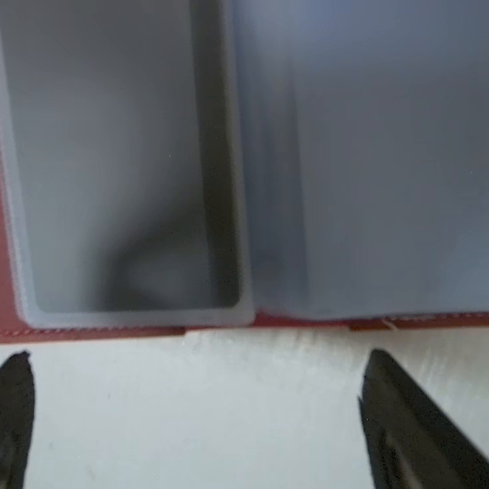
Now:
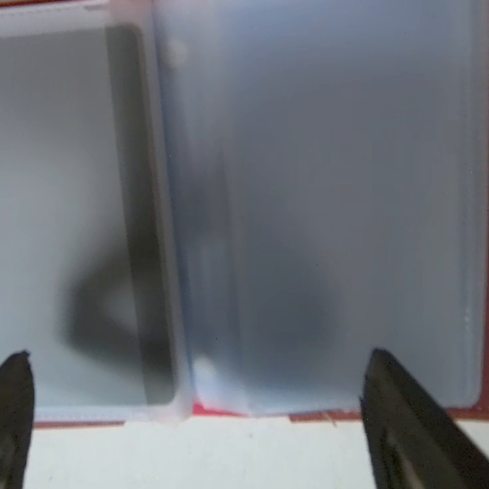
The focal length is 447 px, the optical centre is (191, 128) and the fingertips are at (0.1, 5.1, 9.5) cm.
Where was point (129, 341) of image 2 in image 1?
[196, 246]
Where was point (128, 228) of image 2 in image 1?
[200, 137]
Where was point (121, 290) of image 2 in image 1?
[192, 193]
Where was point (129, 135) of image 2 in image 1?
[204, 41]
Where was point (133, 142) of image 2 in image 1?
[207, 51]
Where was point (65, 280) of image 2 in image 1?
[136, 190]
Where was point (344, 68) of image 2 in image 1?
out of view
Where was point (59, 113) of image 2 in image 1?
[136, 19]
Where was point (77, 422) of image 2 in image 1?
[139, 332]
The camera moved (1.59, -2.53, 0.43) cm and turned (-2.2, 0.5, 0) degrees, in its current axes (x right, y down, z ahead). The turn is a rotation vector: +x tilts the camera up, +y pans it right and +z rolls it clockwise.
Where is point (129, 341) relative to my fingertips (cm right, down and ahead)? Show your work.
In image 1: (196, 246)
Lens distortion: small
With the camera's turn undone = (196, 246) rotated by (2.2, -0.5, 0) degrees = (192, 228)
Shift in y = 228 - 341 = -113 px
Pixels from centre = 228 - 128 = 100 px
Depth = (focal length · move down - pixels from centre · move ahead) / shift = (447 · (-2.53) - 100 · 0.43) / (-113) = (-1130.91 - 43) / (-113) = -1173.91 / (-113) = 10.4 cm
Right of the camera ≈ -1.5 cm
Down from the camera ≈ 4.6 cm
Offset = (right, down, depth) - fingertips = (-1.5, 4.6, 10.4) - (0.1, 5.1, 9.5) = (-1.6, -0.5, 0.9) cm
Between the fingers? maybe
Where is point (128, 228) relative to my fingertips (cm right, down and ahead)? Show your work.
In image 1: (200, 137)
Lens distortion: small
With the camera's turn undone = (200, 137) rotated by (2.2, -0.5, 0) degrees = (196, 120)
Shift in y = 120 - 228 = -108 px
Pixels from centre = 120 - 128 = -8 px
Depth = (focal length · move down - pixels from centre · move ahead) / shift = (447 · (-2.53) - (-8) · 0.43) / (-108) = (-1130.91 - (-3.44)) / (-108) = -1127.47 / (-108) = 10.4 cm
Right of the camera = (x - centre x) · depth / focal length = (128 - 191) · 10.4 / 447 = -1.5 cm
Down from the camera = (y - centre y) · depth / focal length = (228 - 128) · 10.4 / 447 = 2.3 cm
Offset = (right, down, depth) - fingertips = (-1.5, 2.3, 10.4) - (0.1, 5.1, 9.5) = (-1.6, -2.8, 0.9) cm
Between the fingers? no
